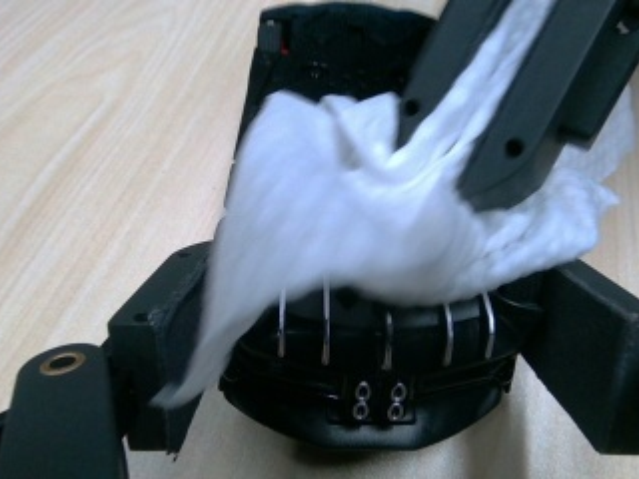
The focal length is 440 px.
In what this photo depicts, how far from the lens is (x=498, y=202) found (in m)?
0.067

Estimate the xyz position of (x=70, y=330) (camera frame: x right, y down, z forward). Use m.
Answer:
(-0.071, 0.026, 0.125)

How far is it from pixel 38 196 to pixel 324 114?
12.6cm

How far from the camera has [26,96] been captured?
185mm

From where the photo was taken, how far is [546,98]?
0.060 meters

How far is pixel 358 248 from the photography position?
68 mm

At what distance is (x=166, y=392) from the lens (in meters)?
0.066

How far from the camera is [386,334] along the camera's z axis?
0.235ft

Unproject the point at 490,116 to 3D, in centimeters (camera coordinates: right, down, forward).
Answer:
(2.5, -1.8, 6.4)

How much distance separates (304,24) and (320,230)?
0.341 feet

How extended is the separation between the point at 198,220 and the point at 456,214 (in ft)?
0.325

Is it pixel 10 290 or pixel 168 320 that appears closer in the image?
pixel 168 320

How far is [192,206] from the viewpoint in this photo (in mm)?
147

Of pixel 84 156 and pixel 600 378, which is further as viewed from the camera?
pixel 84 156

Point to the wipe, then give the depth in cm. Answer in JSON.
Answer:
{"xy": [356, 220], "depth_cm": 6.8}

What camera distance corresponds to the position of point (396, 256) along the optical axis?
68mm

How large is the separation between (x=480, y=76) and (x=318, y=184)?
0.103 feet
